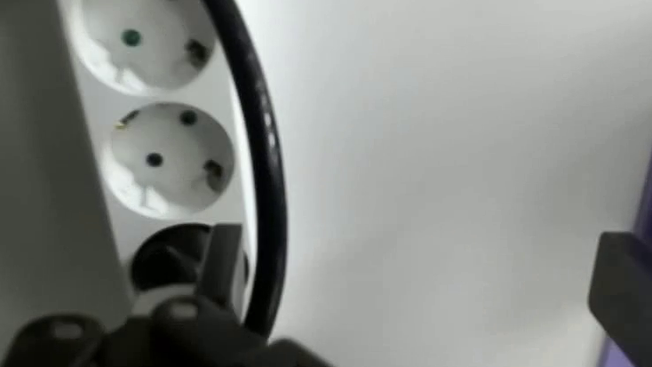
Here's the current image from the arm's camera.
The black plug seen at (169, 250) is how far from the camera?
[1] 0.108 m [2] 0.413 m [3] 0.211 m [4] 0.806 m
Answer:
3
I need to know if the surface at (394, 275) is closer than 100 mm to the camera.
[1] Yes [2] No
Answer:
2
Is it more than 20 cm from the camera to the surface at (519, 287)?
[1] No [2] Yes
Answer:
2
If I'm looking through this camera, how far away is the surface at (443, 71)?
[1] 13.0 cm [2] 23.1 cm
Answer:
2
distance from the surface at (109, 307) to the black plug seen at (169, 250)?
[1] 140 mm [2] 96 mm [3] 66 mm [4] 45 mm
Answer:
2
